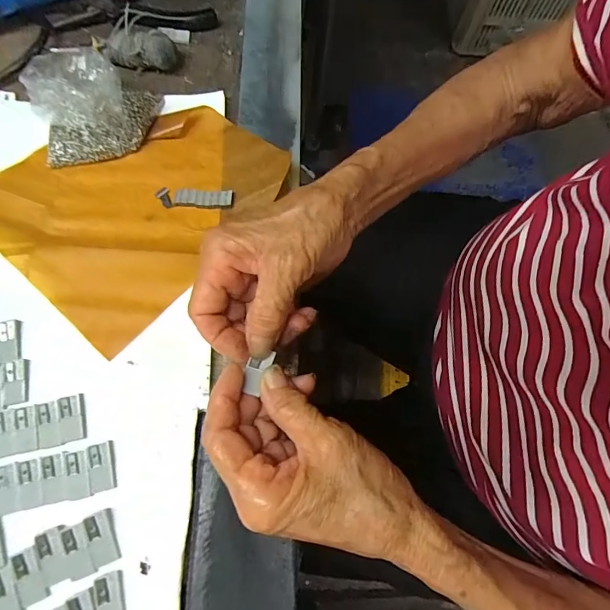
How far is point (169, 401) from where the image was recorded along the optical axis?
0.847ft

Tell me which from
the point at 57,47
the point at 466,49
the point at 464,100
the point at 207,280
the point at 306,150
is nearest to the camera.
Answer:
the point at 207,280

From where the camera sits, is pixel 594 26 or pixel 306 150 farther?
pixel 306 150

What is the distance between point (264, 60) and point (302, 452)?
0.345 meters

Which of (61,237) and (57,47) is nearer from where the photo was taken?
(61,237)

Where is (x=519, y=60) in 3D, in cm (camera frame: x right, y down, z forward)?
(14.9, -17.0, 28.1)

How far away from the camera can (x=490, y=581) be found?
0.604ft

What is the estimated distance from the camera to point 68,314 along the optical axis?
0.271 meters

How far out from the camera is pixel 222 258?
0.216 meters

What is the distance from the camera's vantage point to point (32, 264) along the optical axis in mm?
276

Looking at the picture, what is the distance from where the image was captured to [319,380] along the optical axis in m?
0.500

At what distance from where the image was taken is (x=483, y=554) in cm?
19.7

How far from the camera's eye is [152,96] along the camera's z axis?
0.341 m

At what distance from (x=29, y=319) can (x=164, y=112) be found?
198 millimetres

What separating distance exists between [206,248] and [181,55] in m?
0.248

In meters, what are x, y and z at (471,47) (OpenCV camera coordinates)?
(0.565, -0.872, 1.369)

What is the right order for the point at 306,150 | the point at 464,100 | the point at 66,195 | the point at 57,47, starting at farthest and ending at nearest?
the point at 306,150 > the point at 57,47 > the point at 66,195 > the point at 464,100

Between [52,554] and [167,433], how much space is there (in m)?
0.085

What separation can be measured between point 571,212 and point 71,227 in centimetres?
33.4

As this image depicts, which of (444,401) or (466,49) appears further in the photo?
(466,49)

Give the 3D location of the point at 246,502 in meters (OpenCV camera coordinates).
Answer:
(-0.025, 0.085, 0.174)

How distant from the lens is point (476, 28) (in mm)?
1290

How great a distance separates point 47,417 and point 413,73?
164.3 cm
